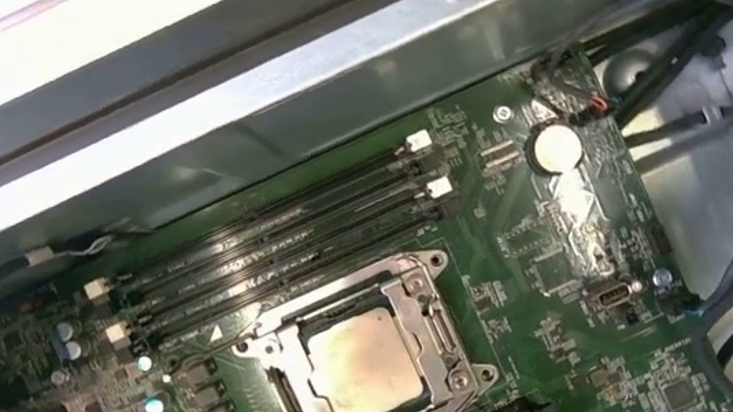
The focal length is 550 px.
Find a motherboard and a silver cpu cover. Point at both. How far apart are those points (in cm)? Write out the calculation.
Motherboard: pixel (465, 267), depth ~ 23.9 cm
Silver cpu cover: pixel (363, 345), depth ~ 23.3 cm
Gap in the image plane ~ 5.5 cm
Depth gap = 23.9 - 23.3 = 0.6 cm
Straight-line distance = sqrt(gap in the image plane**2 + depth gap**2) = sqrt(5.5**2 + 0.6**2) = 5.5 cm
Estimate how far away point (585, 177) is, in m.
0.237
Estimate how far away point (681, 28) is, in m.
0.246
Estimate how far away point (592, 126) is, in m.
0.236
